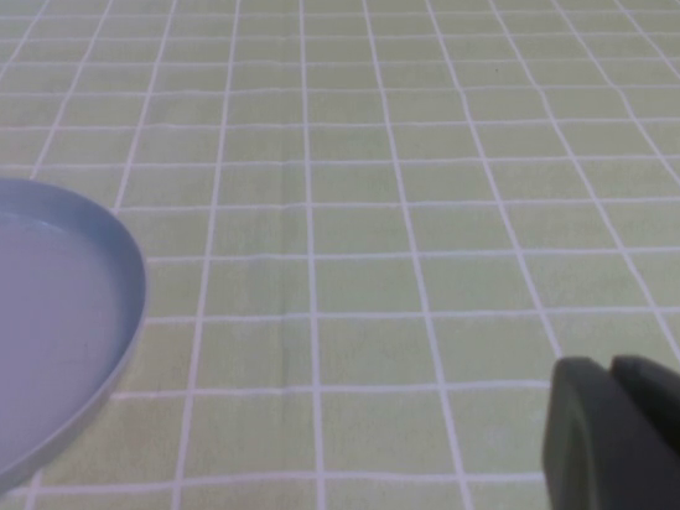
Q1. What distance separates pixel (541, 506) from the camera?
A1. 261 mm.

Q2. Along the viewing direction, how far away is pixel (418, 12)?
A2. Approximately 592 mm.

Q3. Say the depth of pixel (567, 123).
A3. 466 mm, roughly.

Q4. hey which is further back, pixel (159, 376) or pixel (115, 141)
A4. I'd go with pixel (115, 141).

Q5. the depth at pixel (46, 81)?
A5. It's 492 mm away.

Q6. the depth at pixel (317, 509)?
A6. Maybe 257 mm.

